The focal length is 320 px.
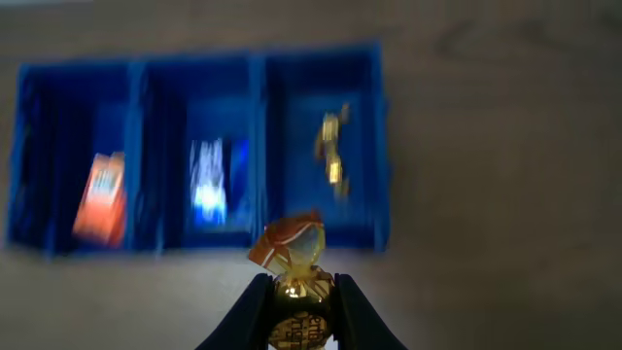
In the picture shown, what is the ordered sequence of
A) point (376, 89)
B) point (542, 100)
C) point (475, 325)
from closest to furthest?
point (376, 89), point (475, 325), point (542, 100)

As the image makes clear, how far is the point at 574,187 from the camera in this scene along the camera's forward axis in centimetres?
30.6

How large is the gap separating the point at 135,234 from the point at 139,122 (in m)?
0.09

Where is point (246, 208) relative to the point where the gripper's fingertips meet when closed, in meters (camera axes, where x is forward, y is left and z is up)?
(0.199, 0.059, 0.002)

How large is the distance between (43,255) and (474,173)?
0.40 metres

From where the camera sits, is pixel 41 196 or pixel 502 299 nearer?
pixel 41 196

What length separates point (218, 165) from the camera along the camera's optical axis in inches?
11.75

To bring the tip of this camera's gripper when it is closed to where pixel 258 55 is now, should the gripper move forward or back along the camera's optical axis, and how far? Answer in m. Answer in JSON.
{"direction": "forward", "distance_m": 0.153}

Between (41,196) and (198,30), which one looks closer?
(41,196)

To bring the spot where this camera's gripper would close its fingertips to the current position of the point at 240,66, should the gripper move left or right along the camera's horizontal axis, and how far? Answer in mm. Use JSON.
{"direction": "left", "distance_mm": 57}

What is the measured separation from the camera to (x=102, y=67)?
259 mm

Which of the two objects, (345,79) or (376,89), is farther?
(345,79)

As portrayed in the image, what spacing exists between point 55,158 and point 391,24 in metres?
0.35

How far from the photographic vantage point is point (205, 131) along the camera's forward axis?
323 mm

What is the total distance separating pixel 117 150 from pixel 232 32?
173mm

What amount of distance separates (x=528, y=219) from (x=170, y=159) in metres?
0.34

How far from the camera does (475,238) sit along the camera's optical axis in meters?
0.30

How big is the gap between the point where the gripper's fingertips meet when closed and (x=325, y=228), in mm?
211

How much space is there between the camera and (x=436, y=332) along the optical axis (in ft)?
0.96

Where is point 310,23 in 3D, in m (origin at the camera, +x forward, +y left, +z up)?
(0.341, -0.001, 0.166)

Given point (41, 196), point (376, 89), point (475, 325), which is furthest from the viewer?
point (475, 325)

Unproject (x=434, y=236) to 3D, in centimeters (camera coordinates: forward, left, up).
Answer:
(30.5, -12.1, -5.6)

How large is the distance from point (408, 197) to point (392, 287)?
87mm

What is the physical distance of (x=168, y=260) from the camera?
312 millimetres

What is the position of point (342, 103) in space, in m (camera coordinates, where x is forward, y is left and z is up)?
(0.322, -0.034, 0.075)

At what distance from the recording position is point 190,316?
11.98 inches

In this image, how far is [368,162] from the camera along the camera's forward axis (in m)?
0.28
